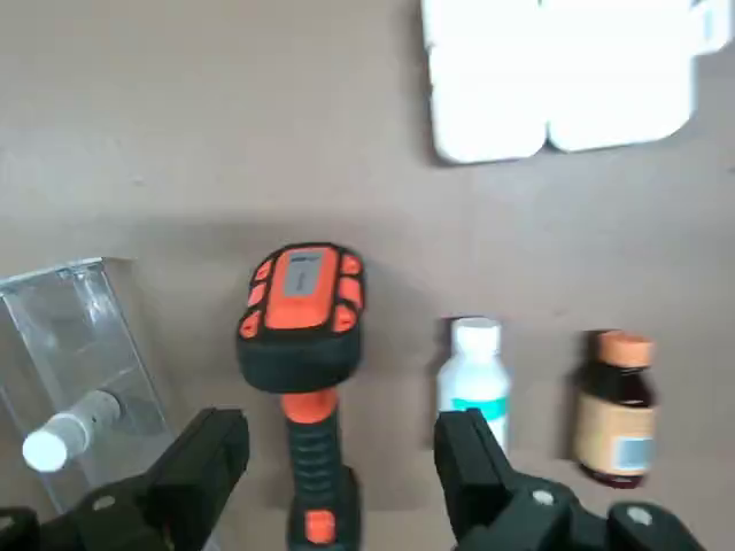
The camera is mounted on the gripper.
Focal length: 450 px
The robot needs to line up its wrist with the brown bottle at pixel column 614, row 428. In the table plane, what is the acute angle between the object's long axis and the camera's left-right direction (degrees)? 89
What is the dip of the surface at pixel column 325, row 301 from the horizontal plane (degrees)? 63
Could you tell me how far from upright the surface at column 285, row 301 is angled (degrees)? 29
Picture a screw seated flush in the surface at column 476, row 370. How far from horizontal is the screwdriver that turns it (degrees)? 46
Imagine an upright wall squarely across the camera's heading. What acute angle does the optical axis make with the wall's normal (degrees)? 81
